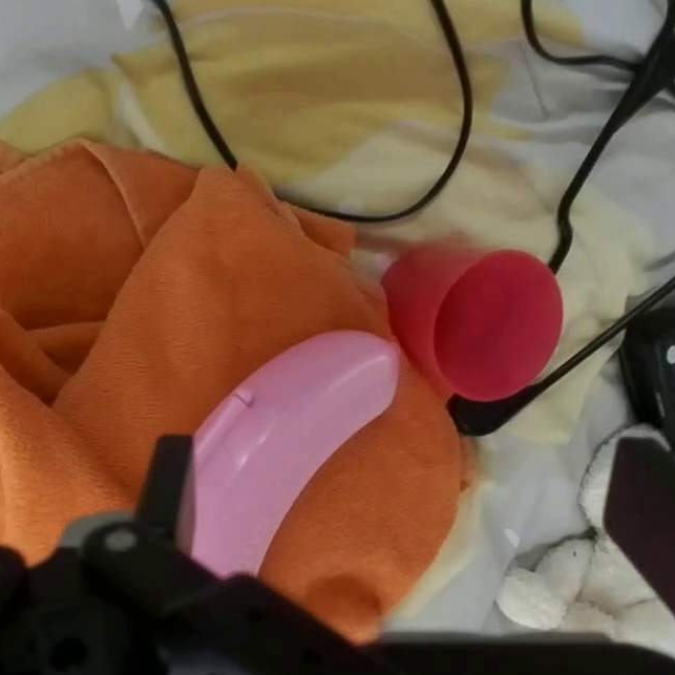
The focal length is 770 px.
i wonder if the red cup at (x=475, y=297) is wider than 0.12m
Reply YES or NO.
NO
Report the depth value at the red cup at (x=475, y=297). Reply in plain English.
The distance from the camera to the red cup at (x=475, y=297) is 0.384m.
I'd like to know the distance between the red cup at (x=475, y=297) and the white plush toy at (x=582, y=594). Reply in plain English.
The segment joining the red cup at (x=475, y=297) and the white plush toy at (x=582, y=594) has a length of 0.281m.
